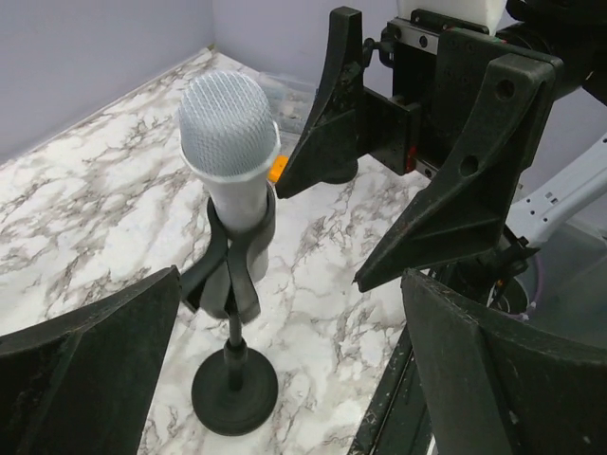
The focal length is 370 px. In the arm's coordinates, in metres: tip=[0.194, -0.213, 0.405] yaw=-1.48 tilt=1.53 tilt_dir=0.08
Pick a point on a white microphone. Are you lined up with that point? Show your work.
White microphone: at (230, 139)
Where the gripper would land if lowered vertically: (251, 439)
Gap right in the picture ≈ -0.029 m
Gap up in the picture ≈ 0.046 m
Picture right, in the arm's axes = (cos(yaw), sin(yaw)) = (cos(-1.48), sin(-1.48)) = (0.091, -0.996)
Picture up, in the arm's axes = (-sin(yaw), cos(yaw)) = (0.996, 0.091)
Move = gap right × picture right + gap up × picture up = -0.029 × (0.091, -0.996) + 0.046 × (0.996, 0.091) = (0.043, 0.033) m
New position = tip + move = (0.194, -0.213) + (0.043, 0.033) = (0.237, -0.180) m
Distance to move = √(0.043² + 0.033²) = 0.054 m
Lined up (within 0.02 m)? 0.054 ≥ 0.02, so no
